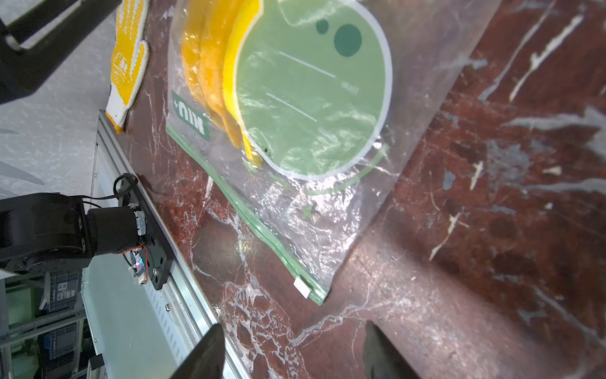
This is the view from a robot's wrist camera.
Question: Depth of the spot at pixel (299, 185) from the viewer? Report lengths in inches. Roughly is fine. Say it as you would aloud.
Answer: Seven inches.

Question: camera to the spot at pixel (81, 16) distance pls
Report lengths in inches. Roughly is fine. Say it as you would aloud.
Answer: Five inches.

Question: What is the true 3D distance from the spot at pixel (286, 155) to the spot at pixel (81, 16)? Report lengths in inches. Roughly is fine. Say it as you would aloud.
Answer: Five inches.

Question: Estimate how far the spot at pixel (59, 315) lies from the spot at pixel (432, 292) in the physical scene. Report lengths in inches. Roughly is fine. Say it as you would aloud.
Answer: One hundred twenty-five inches.

